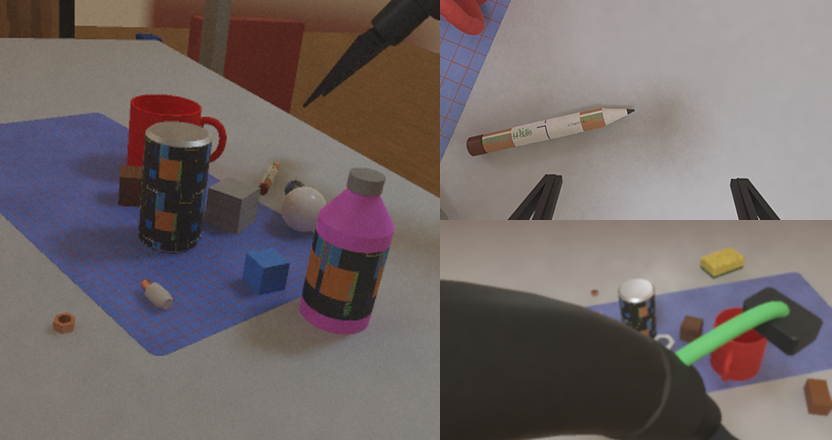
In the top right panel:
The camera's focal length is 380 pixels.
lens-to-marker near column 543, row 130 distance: 25.2 centimetres
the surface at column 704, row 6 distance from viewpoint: 26.8 centimetres
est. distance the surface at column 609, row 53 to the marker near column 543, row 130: 6.9 centimetres
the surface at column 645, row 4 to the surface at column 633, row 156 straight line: 10.7 centimetres
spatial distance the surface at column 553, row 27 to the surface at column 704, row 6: 10.6 centimetres
